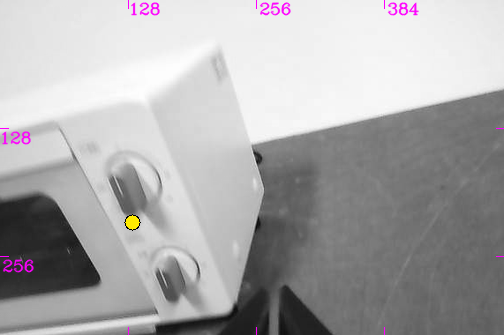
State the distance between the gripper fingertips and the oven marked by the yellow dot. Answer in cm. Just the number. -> 18.7
